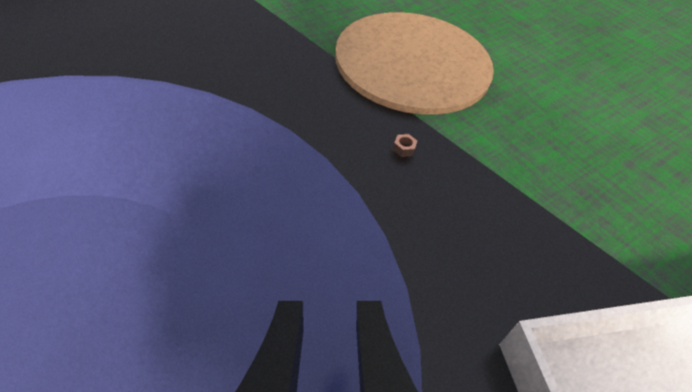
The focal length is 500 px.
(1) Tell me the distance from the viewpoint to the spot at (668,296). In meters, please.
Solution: 0.20 m
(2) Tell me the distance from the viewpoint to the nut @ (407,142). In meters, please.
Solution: 0.24 m
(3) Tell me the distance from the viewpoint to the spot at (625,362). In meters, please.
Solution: 0.18 m
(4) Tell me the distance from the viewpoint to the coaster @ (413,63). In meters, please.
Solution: 0.27 m
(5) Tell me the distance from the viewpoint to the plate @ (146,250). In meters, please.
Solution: 0.18 m
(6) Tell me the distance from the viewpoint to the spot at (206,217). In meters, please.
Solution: 0.19 m
